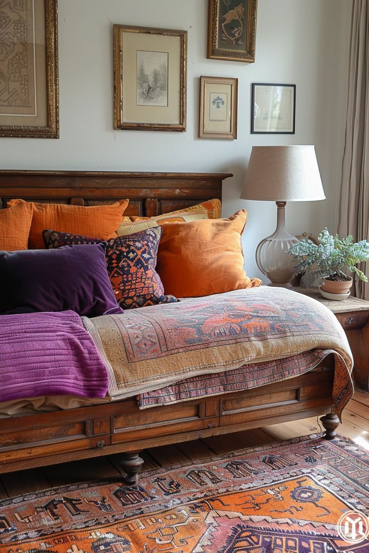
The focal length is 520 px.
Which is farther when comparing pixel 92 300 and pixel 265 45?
pixel 265 45

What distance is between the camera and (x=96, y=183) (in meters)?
2.80

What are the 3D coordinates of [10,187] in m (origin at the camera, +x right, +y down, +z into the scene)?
(-0.89, -0.46, 2.64)

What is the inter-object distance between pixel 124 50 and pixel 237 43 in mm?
674

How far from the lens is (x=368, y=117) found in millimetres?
3039

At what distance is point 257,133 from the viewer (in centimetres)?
315

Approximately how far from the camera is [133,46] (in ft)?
9.13

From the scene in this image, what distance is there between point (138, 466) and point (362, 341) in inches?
57.9

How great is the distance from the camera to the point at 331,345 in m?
2.13

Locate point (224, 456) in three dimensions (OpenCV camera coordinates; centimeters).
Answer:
(16, 74, 214)

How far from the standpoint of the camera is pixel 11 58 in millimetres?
2584

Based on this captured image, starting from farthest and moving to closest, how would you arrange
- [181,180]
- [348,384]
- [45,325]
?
1. [181,180]
2. [348,384]
3. [45,325]

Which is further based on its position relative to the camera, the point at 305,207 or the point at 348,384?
the point at 305,207

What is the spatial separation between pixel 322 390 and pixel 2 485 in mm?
1336

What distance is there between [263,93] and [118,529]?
250 cm

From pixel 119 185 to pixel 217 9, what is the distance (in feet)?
3.74

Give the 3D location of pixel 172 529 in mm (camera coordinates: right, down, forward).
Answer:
(-39, 810, 1659)

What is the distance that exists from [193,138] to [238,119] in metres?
0.31

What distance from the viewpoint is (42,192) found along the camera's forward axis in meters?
2.70

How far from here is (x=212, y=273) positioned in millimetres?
2510

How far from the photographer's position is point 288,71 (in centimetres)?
318

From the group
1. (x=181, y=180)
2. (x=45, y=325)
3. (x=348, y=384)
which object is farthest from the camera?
(x=181, y=180)

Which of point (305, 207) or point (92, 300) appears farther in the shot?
point (305, 207)
